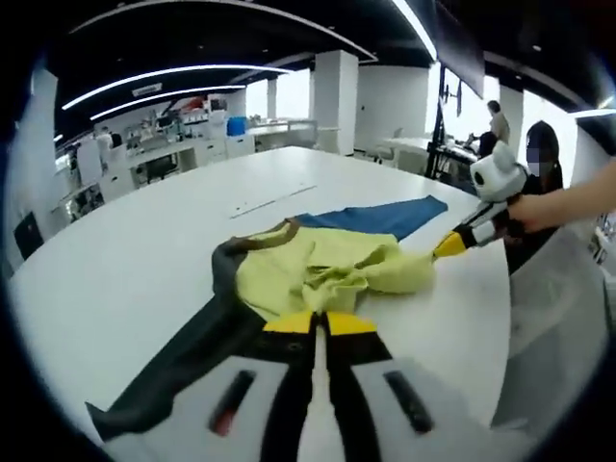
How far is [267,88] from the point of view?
545.6 cm

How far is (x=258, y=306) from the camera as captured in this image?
232 mm

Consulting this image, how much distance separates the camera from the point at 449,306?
0.230 meters

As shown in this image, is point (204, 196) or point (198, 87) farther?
point (198, 87)

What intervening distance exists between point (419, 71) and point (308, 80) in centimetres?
298.9

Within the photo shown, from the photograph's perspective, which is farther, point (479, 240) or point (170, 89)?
point (170, 89)

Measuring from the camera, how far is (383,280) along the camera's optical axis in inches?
9.75

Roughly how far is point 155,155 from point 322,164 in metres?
2.093

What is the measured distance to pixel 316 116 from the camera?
427.5cm

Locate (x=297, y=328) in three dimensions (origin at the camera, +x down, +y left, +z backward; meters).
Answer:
(0.049, 0.009, -0.088)

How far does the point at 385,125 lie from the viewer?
14.642 ft

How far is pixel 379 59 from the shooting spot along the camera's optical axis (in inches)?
141.44

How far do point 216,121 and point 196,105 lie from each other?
514.4 cm

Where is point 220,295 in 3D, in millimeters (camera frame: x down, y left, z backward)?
(91, 127, -234)

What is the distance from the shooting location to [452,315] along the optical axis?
0.217 m

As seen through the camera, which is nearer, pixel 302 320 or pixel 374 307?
pixel 302 320

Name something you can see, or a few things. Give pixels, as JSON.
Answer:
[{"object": "white table", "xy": [125, 250]}, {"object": "garment", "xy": [318, 265]}]

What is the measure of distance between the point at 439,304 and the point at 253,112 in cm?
747.2
